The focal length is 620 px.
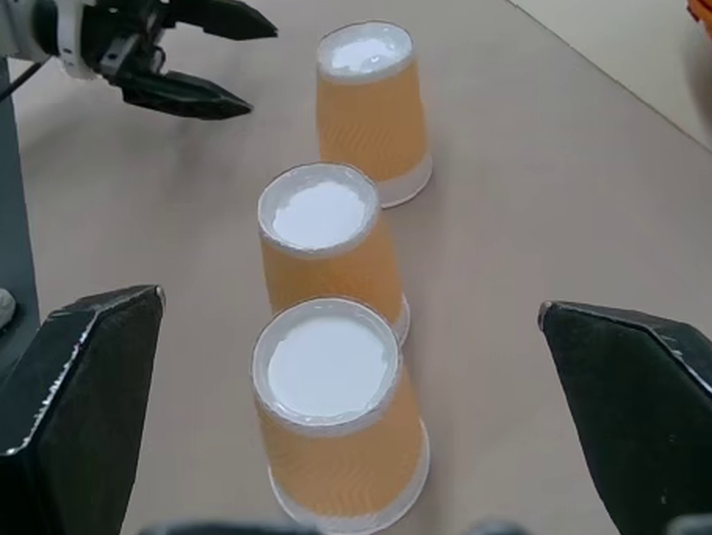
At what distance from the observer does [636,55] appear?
0.436 m

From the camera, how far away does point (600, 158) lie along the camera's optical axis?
37.8 cm

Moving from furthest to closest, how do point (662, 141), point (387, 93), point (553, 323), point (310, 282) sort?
point (662, 141) > point (387, 93) > point (310, 282) > point (553, 323)

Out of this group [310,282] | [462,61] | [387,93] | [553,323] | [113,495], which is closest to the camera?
[113,495]

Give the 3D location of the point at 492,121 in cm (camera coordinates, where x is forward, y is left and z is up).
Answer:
(40.8, -8.7, 9.5)

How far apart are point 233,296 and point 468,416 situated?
0.454 feet

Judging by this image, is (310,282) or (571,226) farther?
(571,226)

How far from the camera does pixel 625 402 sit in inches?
3.25

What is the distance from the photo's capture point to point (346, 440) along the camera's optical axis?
0.208 meters

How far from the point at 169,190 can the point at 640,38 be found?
342 mm

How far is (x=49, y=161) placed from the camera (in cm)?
41.6

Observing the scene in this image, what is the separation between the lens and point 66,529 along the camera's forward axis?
0.061m

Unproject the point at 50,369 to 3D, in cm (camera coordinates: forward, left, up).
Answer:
(6.4, 3.3, -1.1)

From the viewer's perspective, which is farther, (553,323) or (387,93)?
(387,93)

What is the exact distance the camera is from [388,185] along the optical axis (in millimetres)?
360

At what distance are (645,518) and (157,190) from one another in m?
0.363

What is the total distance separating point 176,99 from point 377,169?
0.135 metres

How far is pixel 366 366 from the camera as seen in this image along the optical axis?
0.210 meters

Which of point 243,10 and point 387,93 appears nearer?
point 387,93

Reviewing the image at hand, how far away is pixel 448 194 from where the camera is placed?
371mm

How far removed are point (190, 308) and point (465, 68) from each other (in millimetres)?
262

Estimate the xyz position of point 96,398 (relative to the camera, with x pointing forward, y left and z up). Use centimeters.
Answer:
(6.9, 3.0, -1.5)

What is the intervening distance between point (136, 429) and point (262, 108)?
1.248 feet
